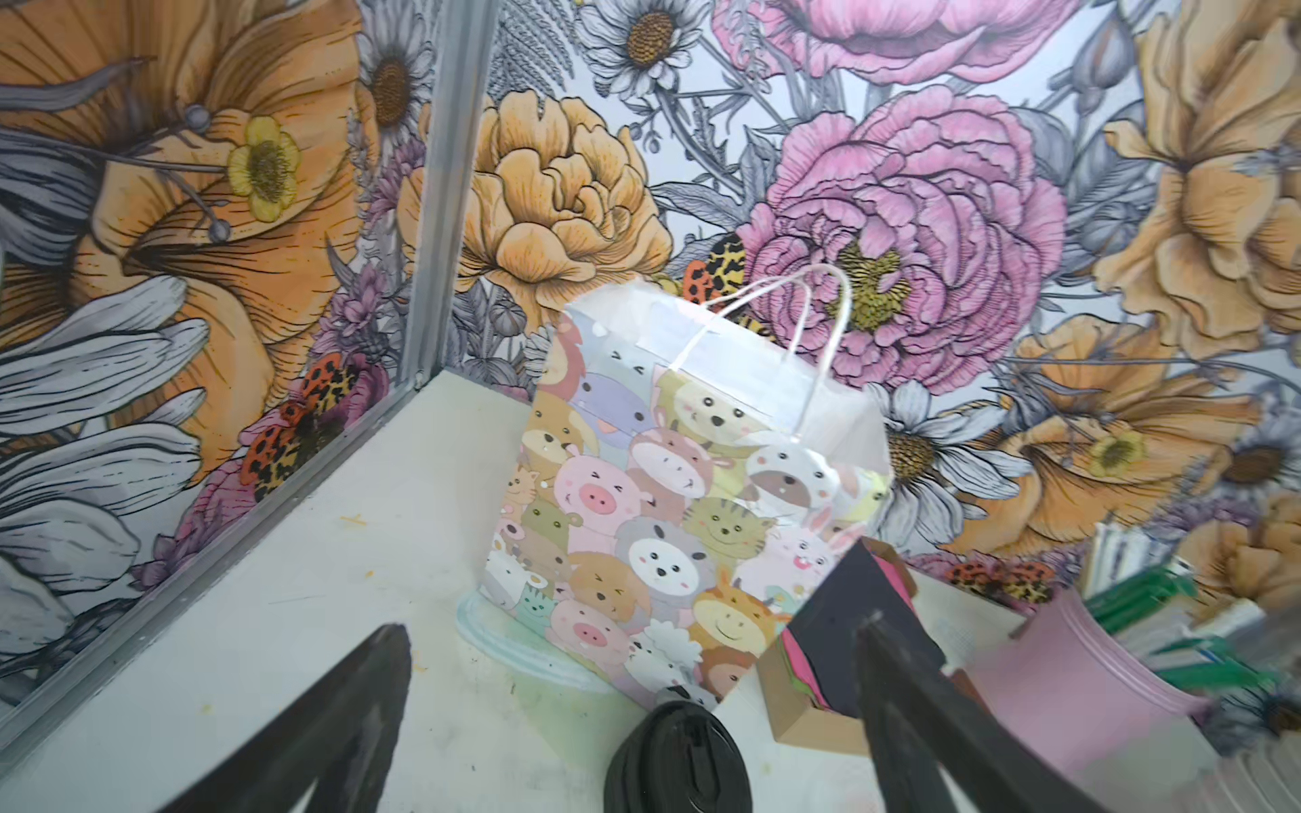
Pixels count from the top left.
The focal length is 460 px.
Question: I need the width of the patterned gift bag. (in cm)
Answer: 20.1 cm

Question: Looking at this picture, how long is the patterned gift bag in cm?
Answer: 28.3 cm

